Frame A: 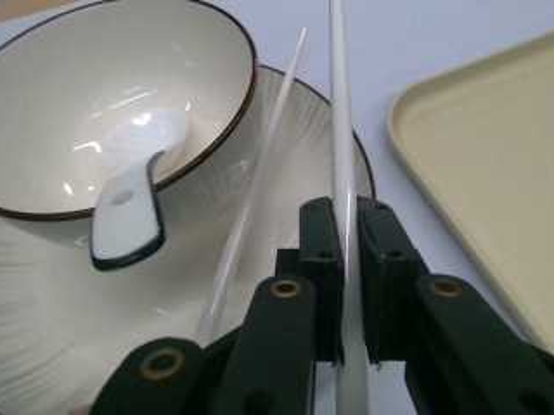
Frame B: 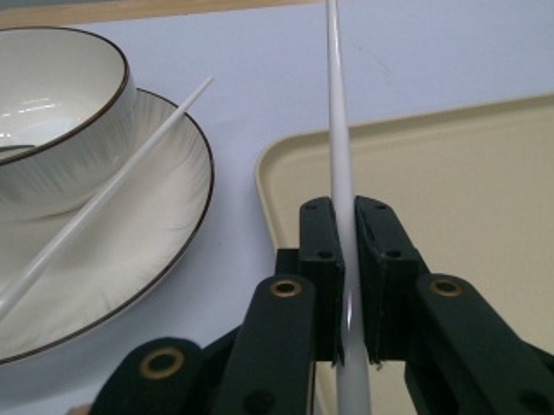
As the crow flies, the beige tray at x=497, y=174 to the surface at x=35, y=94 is 29 cm.
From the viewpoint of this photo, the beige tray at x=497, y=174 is 24 cm away.
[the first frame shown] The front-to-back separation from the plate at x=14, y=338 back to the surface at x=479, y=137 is 4 cm.
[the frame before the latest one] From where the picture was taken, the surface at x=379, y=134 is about 20 cm away.
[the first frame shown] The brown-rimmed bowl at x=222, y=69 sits 17 cm from the camera.
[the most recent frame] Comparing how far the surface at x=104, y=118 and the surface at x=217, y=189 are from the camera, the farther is the surface at x=217, y=189.
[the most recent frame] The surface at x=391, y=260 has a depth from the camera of 7 cm.
